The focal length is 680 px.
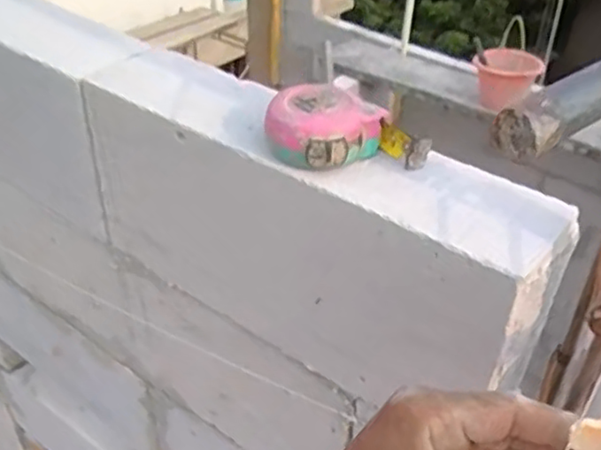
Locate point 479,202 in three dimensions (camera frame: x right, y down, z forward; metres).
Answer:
(0.125, -0.016, 0.475)

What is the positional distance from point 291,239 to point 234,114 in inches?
4.61

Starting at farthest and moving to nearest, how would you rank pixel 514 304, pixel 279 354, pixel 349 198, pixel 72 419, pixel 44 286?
pixel 72 419
pixel 44 286
pixel 279 354
pixel 349 198
pixel 514 304

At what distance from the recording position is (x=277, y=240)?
0.58 meters

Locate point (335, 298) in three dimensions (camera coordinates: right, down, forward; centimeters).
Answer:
(2.9, 6.0, 55.5)

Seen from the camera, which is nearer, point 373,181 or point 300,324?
point 373,181

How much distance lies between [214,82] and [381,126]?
0.604 feet

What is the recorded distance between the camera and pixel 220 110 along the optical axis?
58.5 cm

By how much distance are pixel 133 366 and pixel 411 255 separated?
1.720 ft

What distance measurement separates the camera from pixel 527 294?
1.429 feet

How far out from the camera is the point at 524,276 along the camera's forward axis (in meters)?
0.42

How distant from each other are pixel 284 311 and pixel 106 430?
75.6cm

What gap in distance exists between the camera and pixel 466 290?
450mm

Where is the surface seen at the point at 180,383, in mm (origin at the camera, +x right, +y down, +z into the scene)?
(-142, 187, 808)

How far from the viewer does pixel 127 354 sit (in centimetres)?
87.4

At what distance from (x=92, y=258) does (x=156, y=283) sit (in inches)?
4.36

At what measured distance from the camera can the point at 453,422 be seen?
0.30m

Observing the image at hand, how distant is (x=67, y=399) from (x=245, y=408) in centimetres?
59.8

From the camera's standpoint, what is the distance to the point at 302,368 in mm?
621

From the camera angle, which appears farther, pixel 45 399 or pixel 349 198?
pixel 45 399

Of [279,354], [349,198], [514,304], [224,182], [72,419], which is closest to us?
[514,304]

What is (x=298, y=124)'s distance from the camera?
19.36 inches

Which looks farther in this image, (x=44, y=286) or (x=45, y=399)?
(x=45, y=399)
